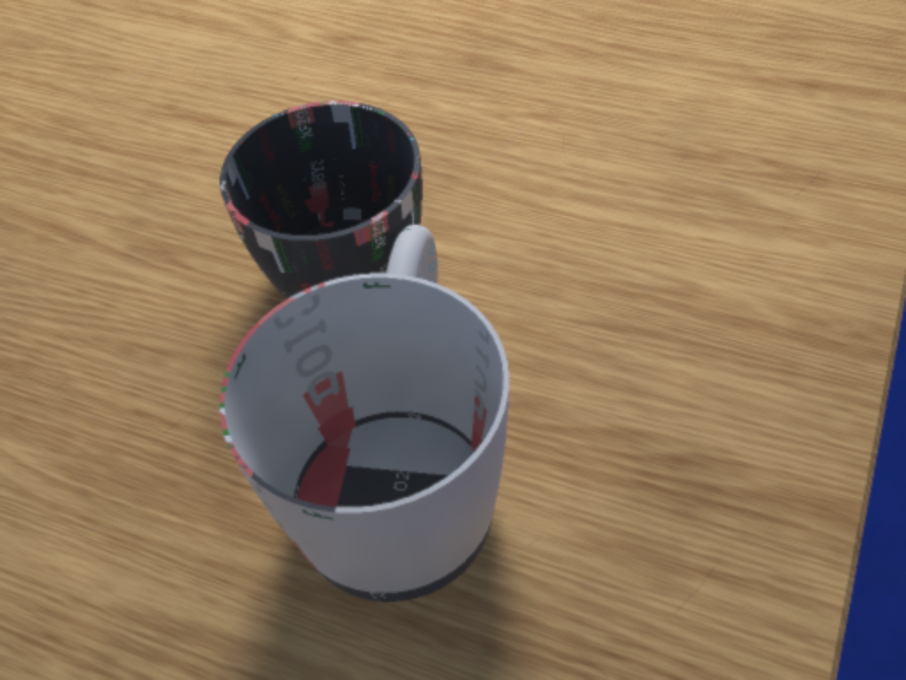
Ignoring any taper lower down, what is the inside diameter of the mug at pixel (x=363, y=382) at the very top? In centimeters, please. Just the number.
7.6
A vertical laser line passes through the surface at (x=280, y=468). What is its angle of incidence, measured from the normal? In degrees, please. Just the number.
83
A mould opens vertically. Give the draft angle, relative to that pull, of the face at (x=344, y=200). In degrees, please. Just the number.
16
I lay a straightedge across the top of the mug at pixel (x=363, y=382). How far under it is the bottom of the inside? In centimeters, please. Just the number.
6.5
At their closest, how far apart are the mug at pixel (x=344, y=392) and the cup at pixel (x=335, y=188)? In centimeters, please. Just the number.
0.6
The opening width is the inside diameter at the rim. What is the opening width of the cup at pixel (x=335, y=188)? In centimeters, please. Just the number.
6.6
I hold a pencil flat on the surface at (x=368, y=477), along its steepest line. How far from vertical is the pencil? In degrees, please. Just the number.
90
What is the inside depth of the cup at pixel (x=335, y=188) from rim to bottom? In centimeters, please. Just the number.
5.1
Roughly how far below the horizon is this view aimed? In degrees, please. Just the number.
52
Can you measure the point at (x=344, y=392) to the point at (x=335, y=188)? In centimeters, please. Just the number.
10.2
